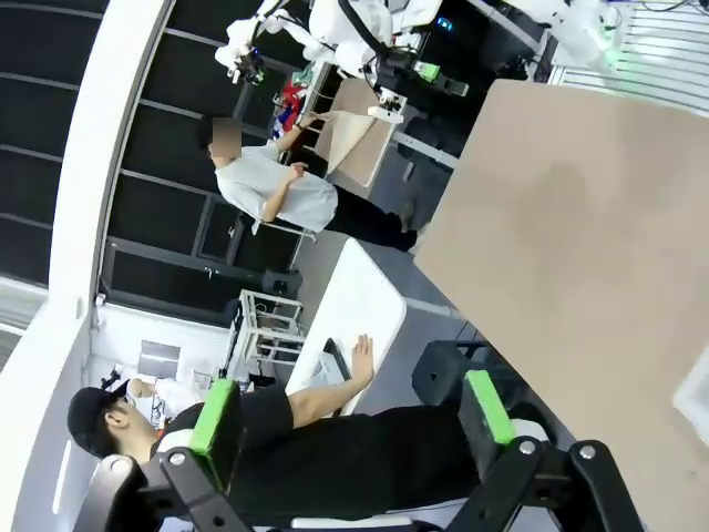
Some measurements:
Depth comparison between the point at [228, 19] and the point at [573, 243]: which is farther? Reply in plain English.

Looks like the point at [228, 19].

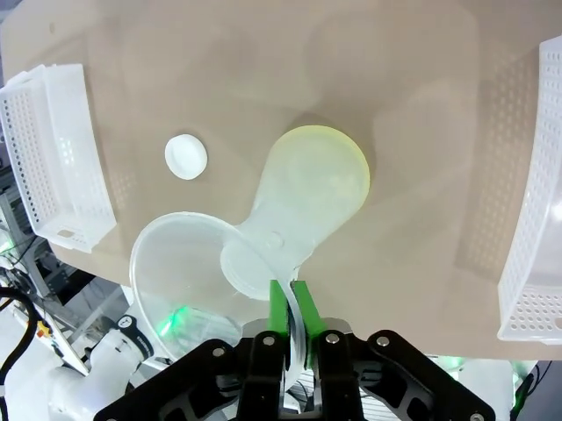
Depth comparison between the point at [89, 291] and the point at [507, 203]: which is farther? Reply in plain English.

Looks like the point at [89, 291].

